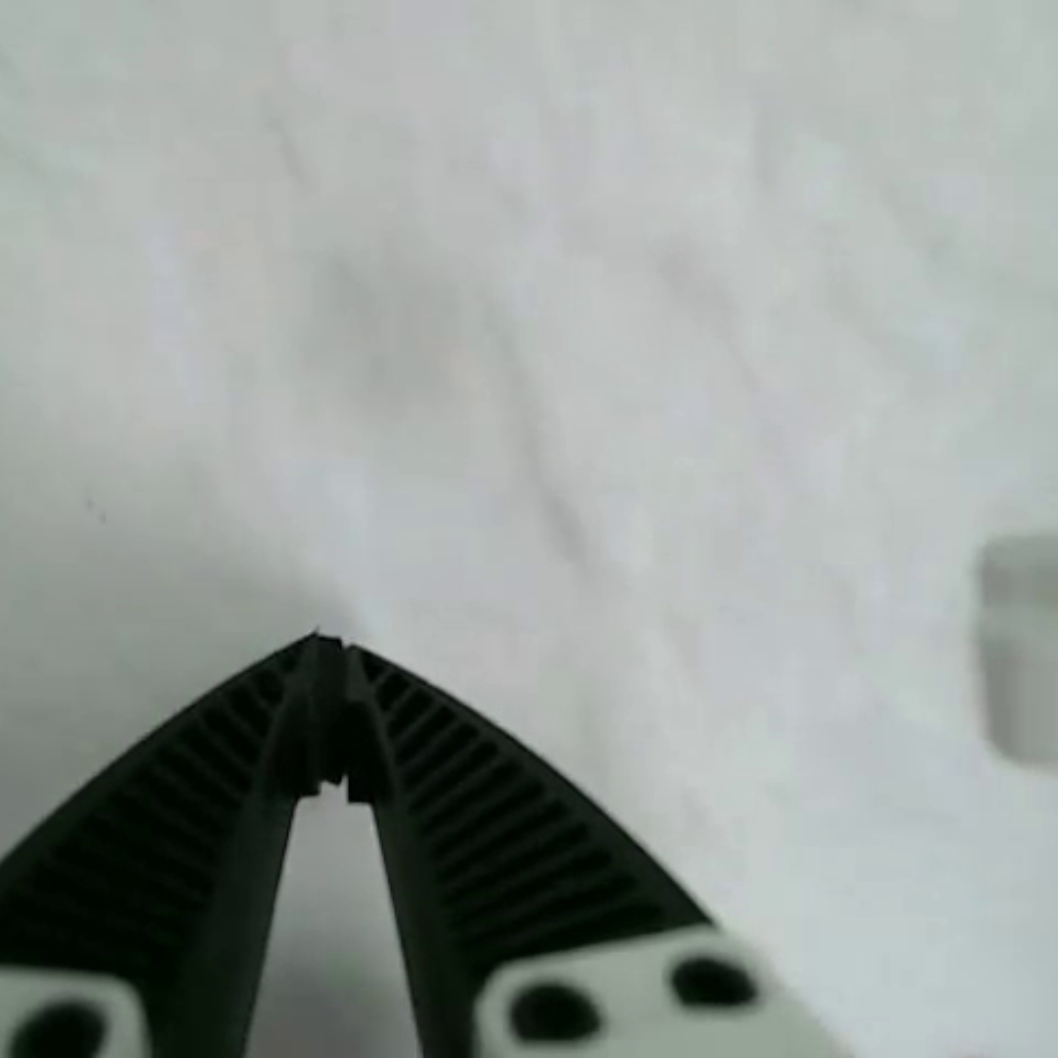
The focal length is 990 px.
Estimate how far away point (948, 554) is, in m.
0.122
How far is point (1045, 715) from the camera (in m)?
0.125
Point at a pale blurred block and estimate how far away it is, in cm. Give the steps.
Location: (1041, 649)
Opposite edges: (1039, 536), (1039, 765)
Apparent size = 765 - 536 = 229 px
Actual size: about 3.0 cm
Distance from the camera = focal length * actual size / apparent size = 990 * 3.0 / 229 = 13.0 cm
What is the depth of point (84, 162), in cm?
12.1
